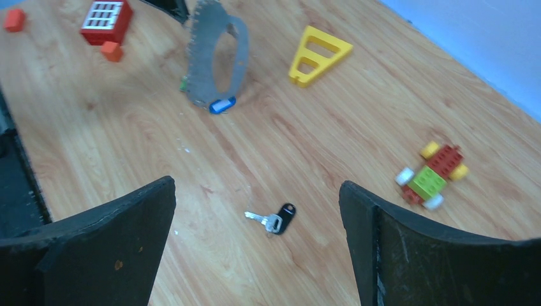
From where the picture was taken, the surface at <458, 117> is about 0.453 m away.
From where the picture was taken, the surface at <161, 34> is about 0.538 m away.
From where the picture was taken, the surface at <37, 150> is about 0.436 m away.
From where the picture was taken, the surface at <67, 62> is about 0.512 m away.
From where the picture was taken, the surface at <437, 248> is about 0.061 m away.
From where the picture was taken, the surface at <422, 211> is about 0.389 m away.
